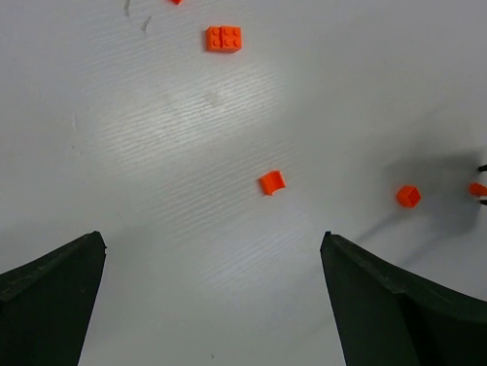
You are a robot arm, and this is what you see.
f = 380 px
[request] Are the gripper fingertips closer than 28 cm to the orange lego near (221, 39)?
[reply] Yes
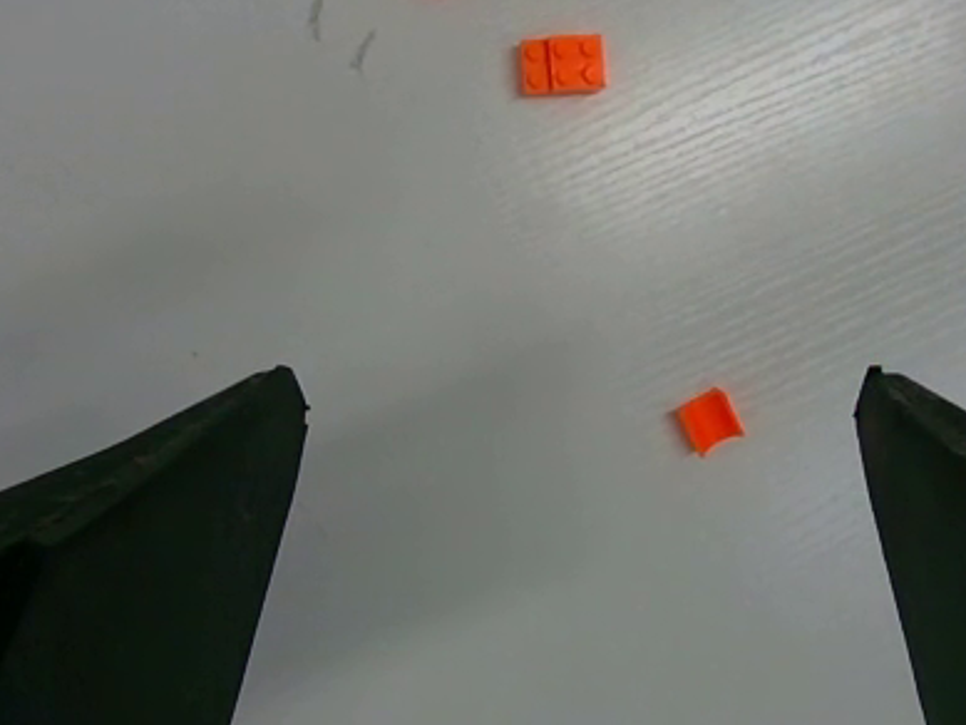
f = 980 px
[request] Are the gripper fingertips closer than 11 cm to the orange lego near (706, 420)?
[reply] No
